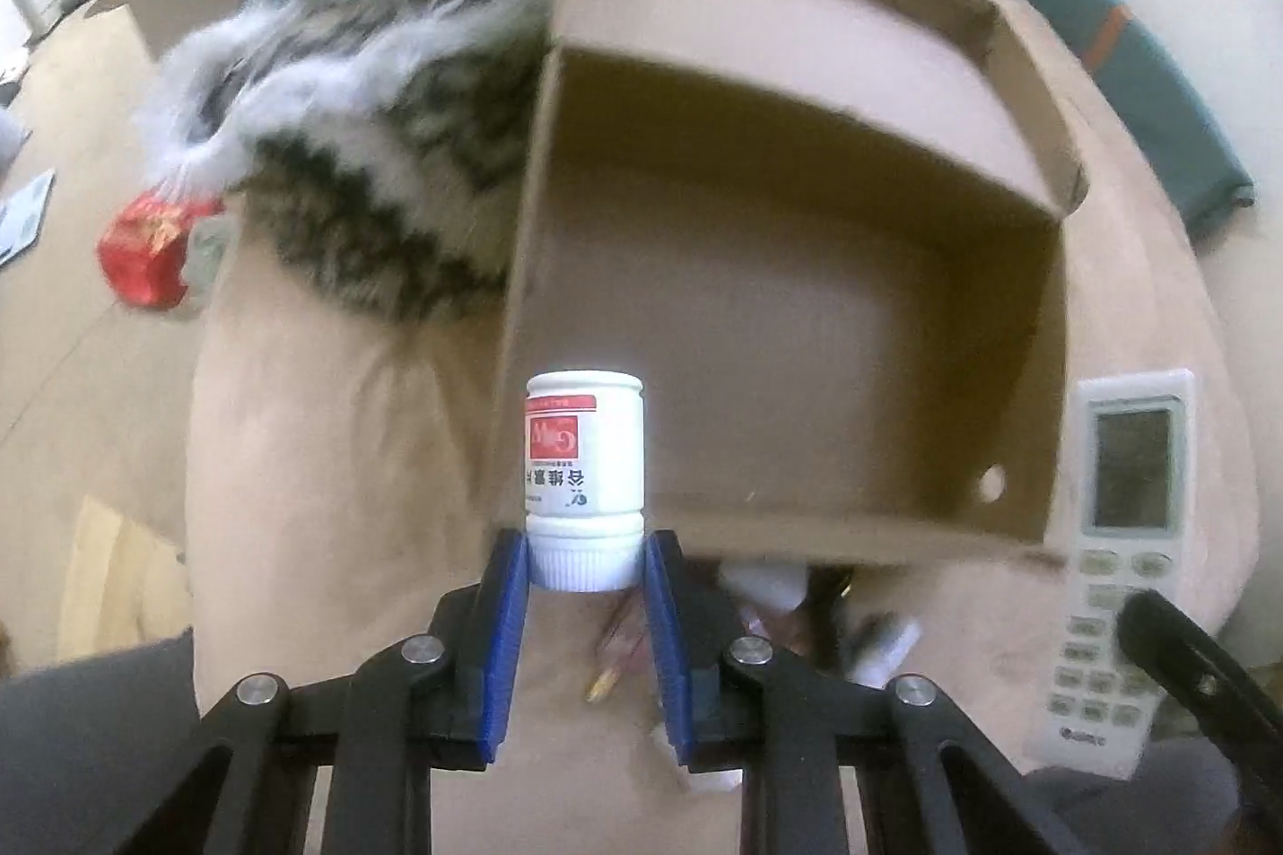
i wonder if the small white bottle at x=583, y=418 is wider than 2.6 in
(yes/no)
No
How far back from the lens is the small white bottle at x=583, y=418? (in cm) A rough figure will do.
Somewhere near 12 cm.
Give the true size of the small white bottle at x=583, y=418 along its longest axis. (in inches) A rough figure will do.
Maybe 2 in.
